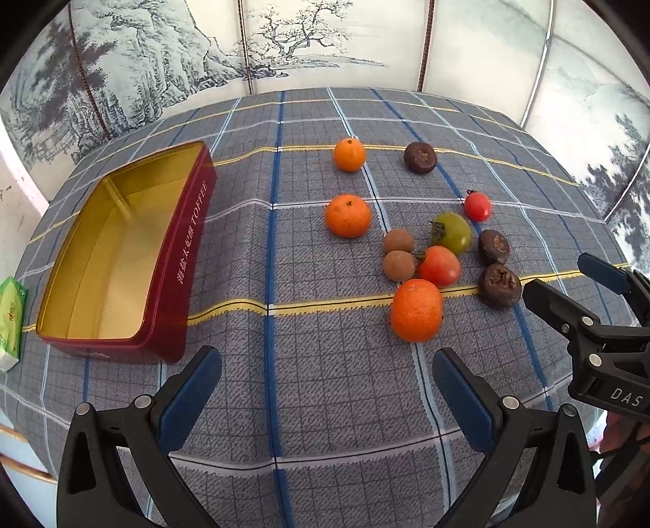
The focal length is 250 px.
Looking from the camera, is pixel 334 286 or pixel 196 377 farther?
pixel 334 286

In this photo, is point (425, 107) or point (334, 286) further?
point (425, 107)

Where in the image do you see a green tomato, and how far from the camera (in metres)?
[453, 232], 0.182 metres

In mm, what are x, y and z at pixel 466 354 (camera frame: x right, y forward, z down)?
(106, 159, 60)

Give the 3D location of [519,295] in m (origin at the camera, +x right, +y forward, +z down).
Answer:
(0.161, 0.162, 0.017)

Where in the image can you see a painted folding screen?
[284,45]

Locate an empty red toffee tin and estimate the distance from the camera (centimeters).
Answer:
(122, 260), 20.6 centimeters

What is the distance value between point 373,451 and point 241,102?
2.026ft

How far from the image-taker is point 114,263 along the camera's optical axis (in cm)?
20.4

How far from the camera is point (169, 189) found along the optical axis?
0.861 ft

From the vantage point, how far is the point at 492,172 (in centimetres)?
28.9

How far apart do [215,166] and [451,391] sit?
341 mm

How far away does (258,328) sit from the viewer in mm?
164

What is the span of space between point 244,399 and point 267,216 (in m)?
0.161

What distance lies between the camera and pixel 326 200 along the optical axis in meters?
0.242

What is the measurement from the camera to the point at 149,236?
8.78 inches

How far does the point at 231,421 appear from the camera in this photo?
121 millimetres

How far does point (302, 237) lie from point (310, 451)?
0.550 feet

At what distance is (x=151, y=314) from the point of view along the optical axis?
12.6cm

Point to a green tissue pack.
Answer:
(10, 321)

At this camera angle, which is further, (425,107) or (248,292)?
(425,107)
